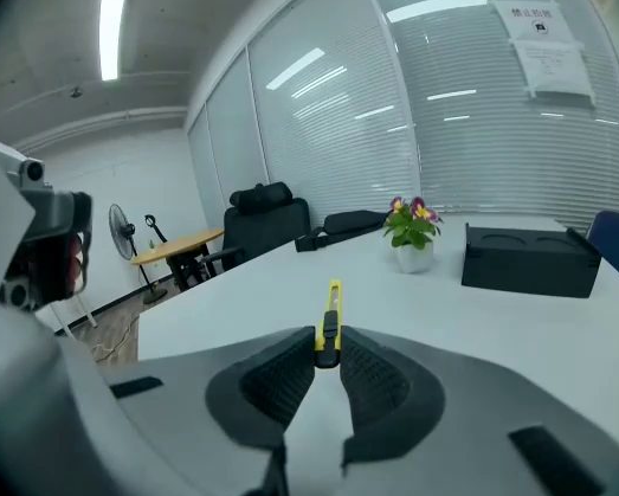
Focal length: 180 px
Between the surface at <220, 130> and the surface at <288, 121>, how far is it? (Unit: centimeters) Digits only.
113.0
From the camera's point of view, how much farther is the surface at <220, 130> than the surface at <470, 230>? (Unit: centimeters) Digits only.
138.2
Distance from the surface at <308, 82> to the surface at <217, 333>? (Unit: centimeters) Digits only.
125.2
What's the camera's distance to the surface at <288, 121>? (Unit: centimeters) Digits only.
103.1
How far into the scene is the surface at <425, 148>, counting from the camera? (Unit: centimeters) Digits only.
60.7
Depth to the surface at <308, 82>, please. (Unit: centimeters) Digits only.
82.2
